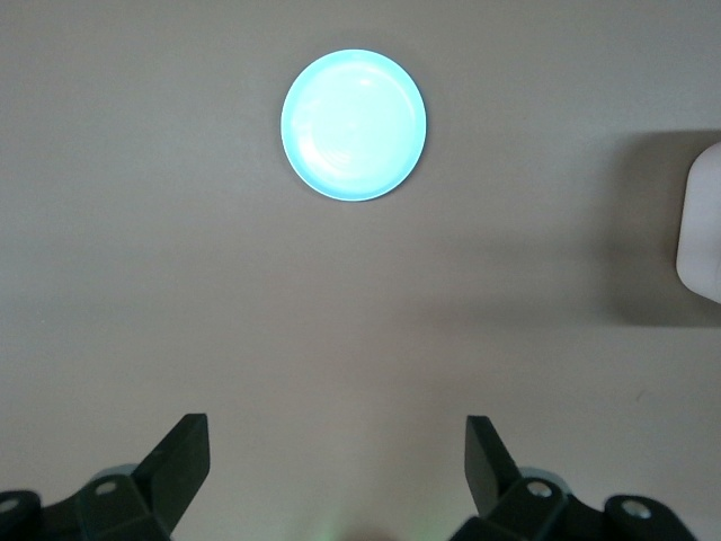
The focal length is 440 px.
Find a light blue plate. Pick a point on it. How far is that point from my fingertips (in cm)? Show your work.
Where the fingertips would meet: pixel (336, 440), depth ≈ 16.4 cm
Light blue plate: pixel (354, 112), depth ≈ 56.1 cm
Ahead = object depth − fingertip depth = 56.1 − 16.4 = 39.7 cm
Right of the fingertips ≈ -0.2 cm
Down from the fingertips ≈ -27.2 cm
Straight-line distance = √(ahead² + right² + down²) = √(39.7² + (-0.2)² + (-27.2)²) = 48.1 cm
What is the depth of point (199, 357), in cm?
64.6
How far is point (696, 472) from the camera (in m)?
0.64
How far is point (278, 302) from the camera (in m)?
0.62
